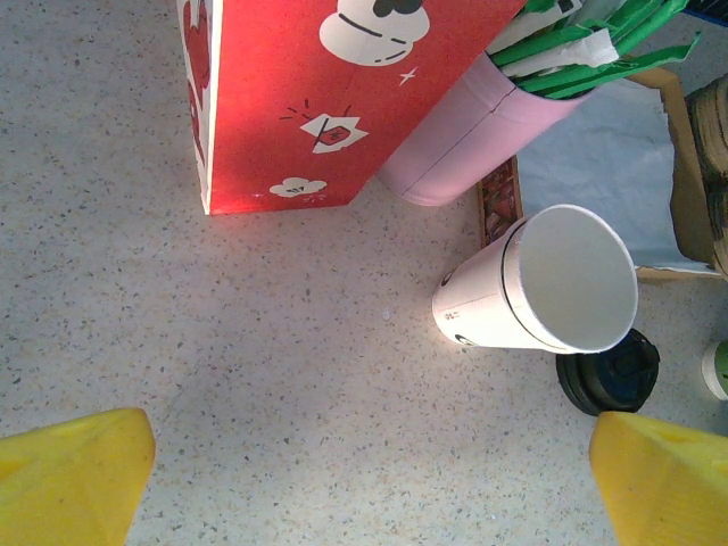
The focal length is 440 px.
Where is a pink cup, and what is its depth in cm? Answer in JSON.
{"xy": [486, 118], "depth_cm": 25.9}
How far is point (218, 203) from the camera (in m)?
0.299
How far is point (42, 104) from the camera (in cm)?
30.1
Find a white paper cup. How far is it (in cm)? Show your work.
Location: (552, 287)
Edges: (456, 269), (636, 285)
Apparent size = sqrt((636 - 456)^2 + (285 - 269)^2) = 181 px
Real size: about 11.3 cm
Distance from the camera = focal length * real size / apparent size = 440 * 11.3 / 181 = 27.5 cm
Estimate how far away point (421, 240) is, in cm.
37.3
